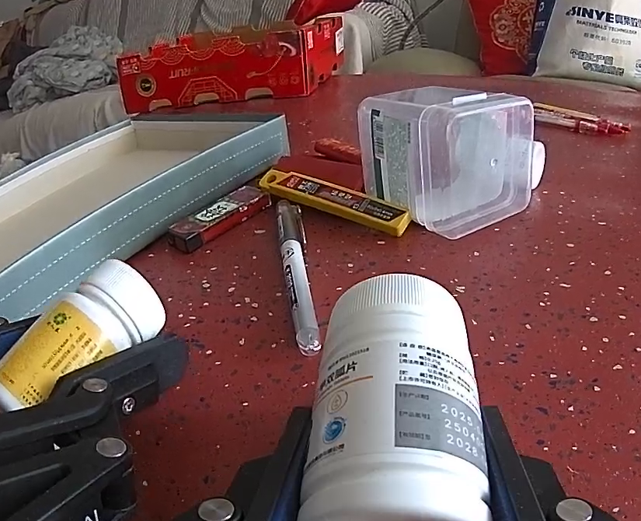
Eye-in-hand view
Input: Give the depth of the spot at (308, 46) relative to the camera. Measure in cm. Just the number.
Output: 57.9
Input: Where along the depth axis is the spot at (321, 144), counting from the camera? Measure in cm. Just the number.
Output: 34.7
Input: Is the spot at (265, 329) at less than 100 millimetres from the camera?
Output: No.
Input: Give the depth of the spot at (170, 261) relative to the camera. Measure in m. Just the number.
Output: 0.262
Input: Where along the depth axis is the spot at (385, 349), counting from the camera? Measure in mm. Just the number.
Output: 102
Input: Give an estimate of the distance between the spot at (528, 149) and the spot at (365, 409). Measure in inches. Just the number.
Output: 8.1
